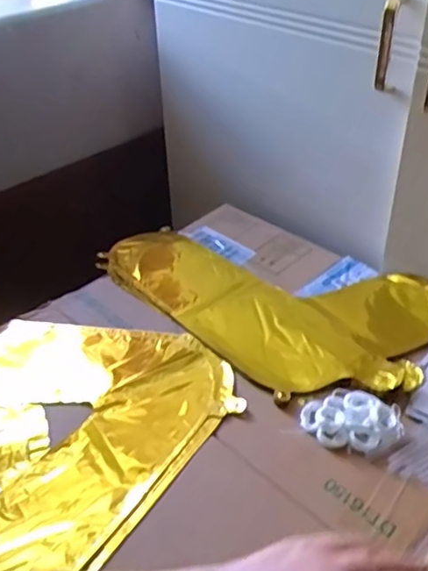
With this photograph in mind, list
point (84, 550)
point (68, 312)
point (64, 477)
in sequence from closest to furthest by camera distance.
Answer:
point (84, 550) < point (64, 477) < point (68, 312)

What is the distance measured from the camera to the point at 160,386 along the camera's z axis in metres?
0.606

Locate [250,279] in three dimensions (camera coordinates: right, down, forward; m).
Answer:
(0.047, -0.009, 0.753)

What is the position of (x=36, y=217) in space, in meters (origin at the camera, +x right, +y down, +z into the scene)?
(-0.295, -0.112, 0.940)

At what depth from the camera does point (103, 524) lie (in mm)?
496

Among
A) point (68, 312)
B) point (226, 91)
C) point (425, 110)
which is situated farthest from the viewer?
point (226, 91)

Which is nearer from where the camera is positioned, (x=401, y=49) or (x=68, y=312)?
(x=401, y=49)

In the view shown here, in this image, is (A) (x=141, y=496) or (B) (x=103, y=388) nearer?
(A) (x=141, y=496)

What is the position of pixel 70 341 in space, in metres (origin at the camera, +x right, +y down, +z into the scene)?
(-0.160, 0.062, 0.643)

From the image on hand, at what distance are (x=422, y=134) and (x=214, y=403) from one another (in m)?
0.361

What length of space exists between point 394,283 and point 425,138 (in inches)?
7.36

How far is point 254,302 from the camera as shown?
27.83 inches

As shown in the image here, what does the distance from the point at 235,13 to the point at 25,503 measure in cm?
76.9

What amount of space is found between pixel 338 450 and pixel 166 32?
704 millimetres

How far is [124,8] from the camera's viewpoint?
1.041 metres

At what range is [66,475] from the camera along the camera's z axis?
0.533 m

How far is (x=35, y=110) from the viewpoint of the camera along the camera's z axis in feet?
3.645

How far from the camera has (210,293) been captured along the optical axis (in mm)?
732

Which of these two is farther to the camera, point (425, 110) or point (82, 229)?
point (82, 229)

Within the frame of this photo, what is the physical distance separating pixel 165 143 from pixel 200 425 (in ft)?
2.107

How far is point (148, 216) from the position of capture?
44.45 inches

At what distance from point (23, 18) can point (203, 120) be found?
13.81 inches

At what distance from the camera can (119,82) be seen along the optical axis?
119.9 centimetres
